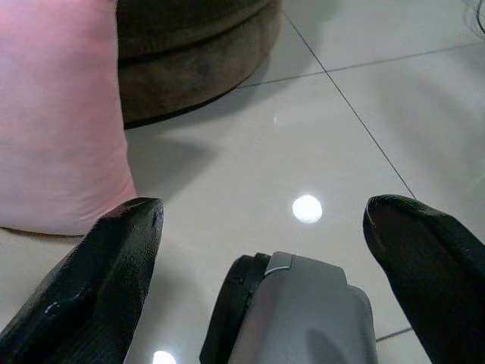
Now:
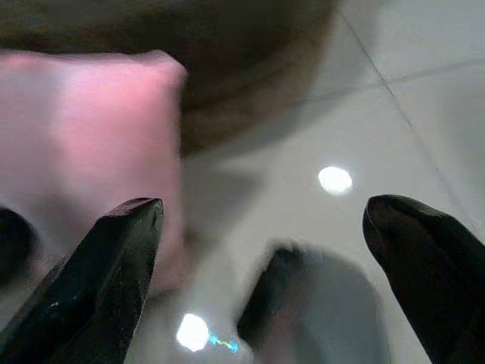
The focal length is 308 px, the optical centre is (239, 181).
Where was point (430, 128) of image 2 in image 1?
[365, 102]
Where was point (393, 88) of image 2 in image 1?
[334, 74]
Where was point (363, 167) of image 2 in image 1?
[308, 130]
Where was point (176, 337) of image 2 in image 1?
hidden
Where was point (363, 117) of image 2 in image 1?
[308, 95]
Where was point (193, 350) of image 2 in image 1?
hidden
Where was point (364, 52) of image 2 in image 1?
[309, 50]
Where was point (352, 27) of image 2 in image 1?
[299, 33]
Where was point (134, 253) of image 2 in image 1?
on the gripper
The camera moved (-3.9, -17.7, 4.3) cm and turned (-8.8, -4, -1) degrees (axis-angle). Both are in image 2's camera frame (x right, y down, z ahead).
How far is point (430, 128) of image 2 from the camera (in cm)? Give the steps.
Match in image 1: (365, 102)
Lens distortion: small
Corrected for the turn = (365, 102) rotated by (8.8, 4, 1) degrees = (401, 48)
Parallax in y = 48 - 128 = -80 px
Pixels from centre = 48 - 181 = -133 px
Depth = (focal length · move down - pixels from centre · move ahead) / parallax = (308 · (-17.7) - (-133) · 4.3) / (-80) = (-5451.6 - (-571.9)) / (-80) = -4879.7 / (-80) = 61.0 cm
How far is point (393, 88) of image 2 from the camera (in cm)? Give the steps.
Match in image 1: (334, 74)
Lens distortion: small
Corrected for the turn = (334, 74) rotated by (8.8, 4, 1) degrees = (368, 16)
Parallax in y = 16 - 88 = -72 px
Pixels from centre = 16 - 181 = -165 px
Depth = (focal length · move down - pixels from centre · move ahead) / parallax = (308 · (-17.7) - (-165) · 4.3) / (-72) = (-5451.6 - (-709.5)) / (-72) = -4742.1 / (-72) = 65.9 cm
